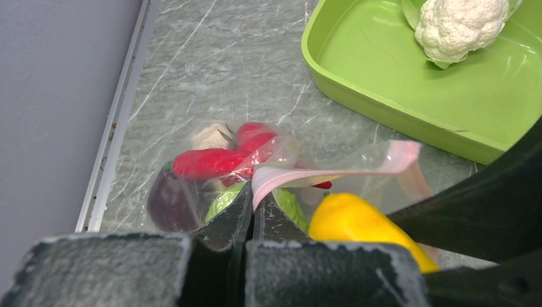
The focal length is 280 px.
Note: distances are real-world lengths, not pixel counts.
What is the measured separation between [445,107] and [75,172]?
0.556 m

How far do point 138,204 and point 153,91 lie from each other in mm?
187

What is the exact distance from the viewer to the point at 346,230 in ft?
0.525

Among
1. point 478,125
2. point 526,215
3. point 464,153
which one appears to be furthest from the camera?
point 478,125

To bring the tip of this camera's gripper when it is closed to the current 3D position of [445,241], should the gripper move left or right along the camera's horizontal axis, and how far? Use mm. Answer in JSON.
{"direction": "right", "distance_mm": 114}

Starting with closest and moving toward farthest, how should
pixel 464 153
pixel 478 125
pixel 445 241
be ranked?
1. pixel 445 241
2. pixel 464 153
3. pixel 478 125

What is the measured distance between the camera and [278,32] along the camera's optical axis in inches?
18.91

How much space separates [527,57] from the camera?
1.383 ft

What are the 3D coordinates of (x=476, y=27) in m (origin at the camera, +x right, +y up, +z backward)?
(0.279, 0.172, -0.369)

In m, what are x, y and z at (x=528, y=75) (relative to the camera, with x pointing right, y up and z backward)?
(0.389, 0.121, -0.411)

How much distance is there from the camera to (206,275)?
0.141 feet

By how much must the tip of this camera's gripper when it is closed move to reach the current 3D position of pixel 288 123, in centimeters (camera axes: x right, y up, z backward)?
(3.3, 6.5, -26.1)

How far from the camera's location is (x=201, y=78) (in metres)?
0.453

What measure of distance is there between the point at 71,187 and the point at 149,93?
18.2 cm

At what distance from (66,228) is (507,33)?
0.728m

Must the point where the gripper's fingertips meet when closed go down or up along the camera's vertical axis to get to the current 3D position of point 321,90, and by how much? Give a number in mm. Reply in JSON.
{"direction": "up", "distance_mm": 113}

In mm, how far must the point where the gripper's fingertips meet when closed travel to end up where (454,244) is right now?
124

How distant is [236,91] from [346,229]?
32.8 cm

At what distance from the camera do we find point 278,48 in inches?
18.38

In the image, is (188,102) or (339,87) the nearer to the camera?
(339,87)

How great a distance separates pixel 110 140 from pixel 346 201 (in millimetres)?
397

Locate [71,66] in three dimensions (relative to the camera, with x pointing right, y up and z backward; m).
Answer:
(-0.294, 0.131, -0.404)

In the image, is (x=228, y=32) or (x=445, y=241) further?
(x=228, y=32)

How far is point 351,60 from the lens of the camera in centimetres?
44.3

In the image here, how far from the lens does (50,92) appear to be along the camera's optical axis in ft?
1.211

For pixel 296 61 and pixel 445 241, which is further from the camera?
pixel 296 61

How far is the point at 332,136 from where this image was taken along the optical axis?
39.8 cm
